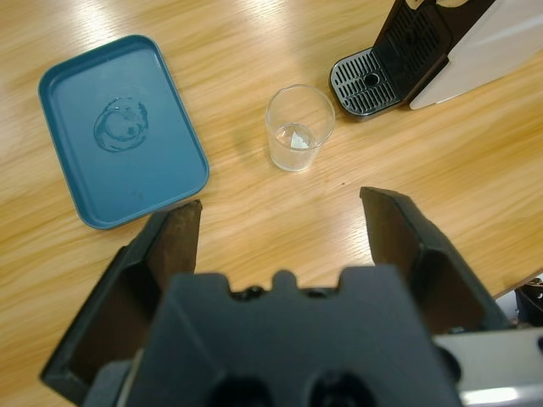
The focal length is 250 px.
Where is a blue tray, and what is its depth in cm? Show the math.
Position in the image: (131, 154)
Opposite edges: (59, 156), (182, 105)
Size in pixels = √((182 − 59)² + (156 − 105)²) = 133 px
Physical size ≈ 17.4 cm
Distance = focal length × physical size / size in pixels = 250 × 17.4 / 133 = 32.7 cm
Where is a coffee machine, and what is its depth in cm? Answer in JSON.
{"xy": [436, 50], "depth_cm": 24.8}
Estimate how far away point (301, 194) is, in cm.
33.4
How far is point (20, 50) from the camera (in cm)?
34.4
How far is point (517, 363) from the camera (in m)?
0.045
